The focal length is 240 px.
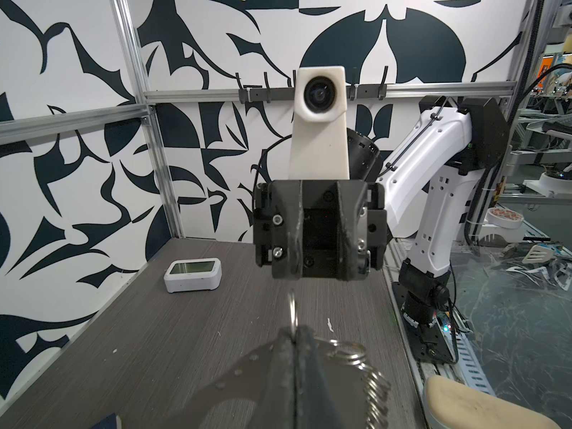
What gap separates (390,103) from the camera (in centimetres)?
65.0

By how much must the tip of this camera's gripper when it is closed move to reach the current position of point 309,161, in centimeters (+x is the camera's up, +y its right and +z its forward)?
(8.5, 1.6, 8.5)

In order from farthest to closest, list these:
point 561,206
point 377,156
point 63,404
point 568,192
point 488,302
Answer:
point 561,206 > point 568,192 > point 488,302 > point 63,404 > point 377,156

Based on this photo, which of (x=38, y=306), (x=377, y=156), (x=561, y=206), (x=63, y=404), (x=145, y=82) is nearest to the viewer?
(x=377, y=156)

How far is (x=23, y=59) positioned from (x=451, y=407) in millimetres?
923

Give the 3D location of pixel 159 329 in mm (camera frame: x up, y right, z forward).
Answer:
(-243, -285, 560)

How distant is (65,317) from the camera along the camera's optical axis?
563 mm

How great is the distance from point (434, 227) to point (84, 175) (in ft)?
2.573

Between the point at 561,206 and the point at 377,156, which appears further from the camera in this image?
the point at 561,206

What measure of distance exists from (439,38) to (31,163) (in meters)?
0.944

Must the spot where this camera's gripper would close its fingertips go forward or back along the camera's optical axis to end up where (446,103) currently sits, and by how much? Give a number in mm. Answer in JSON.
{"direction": "forward", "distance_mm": 265}

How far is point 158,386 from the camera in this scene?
45.7 centimetres

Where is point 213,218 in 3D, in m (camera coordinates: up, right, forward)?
(-0.012, -0.267, 0.902)

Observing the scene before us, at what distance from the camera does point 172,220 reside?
0.903 m

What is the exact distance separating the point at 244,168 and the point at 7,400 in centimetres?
67.9

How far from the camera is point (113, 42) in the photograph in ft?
2.081

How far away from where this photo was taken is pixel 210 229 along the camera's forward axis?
3.039ft

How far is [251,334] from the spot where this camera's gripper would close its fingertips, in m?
0.490

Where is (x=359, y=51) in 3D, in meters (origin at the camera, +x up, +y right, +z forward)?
(0.399, 0.192, 0.608)

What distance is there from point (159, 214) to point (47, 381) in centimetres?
48.2

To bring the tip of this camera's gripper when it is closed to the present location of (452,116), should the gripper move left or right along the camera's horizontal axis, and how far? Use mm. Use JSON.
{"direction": "right", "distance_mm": 229}

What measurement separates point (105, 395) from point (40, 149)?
463mm

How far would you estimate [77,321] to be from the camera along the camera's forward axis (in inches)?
23.32

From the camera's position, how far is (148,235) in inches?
32.03

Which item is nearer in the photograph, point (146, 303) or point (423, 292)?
point (423, 292)

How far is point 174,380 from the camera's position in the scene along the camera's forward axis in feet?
1.520

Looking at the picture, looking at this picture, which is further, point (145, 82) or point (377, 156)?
point (145, 82)
